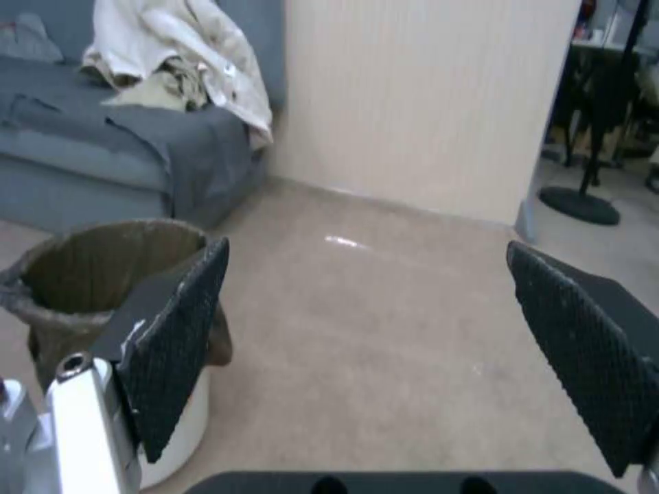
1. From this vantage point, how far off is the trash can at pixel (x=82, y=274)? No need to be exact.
Approximately 21in.
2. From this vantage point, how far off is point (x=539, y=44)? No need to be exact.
Approximately 48in.
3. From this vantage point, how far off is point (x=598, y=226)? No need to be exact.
Approximately 63in.
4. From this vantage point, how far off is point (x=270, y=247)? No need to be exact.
Approximately 43in.
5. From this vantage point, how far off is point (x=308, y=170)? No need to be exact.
Approximately 61in.
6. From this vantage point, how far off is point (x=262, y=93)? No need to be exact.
Approximately 49in.
